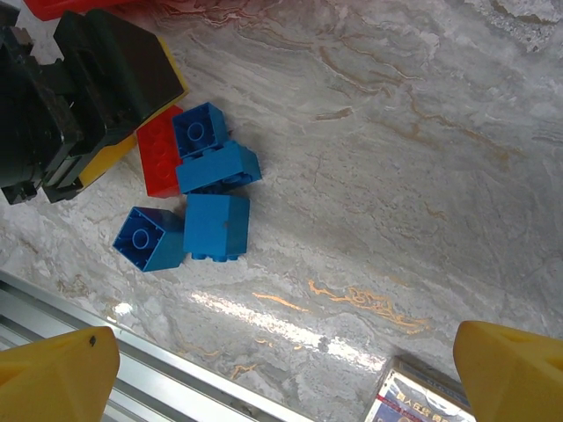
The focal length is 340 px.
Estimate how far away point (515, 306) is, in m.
0.189
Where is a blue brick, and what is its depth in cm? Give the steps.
Location: (200, 127)
Opposite edges: (176, 140), (223, 121)
Size in the image = √((223 − 176)² + (140 − 121)²) = 51 px
Real size ≈ 3.6 cm
Depth = focal length × real size / size in the image = 340 × 3.6 / 51 = 24.0 cm
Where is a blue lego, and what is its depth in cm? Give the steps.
Location: (149, 239)
Opposite edges: (149, 208), (149, 270)
Size in the image = 270 − 208 = 62 px
Real size ≈ 4.2 cm
Depth = focal length × real size / size in the image = 340 × 4.2 / 62 = 23.0 cm
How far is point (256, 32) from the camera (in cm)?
25.3
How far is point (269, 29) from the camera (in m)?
0.250
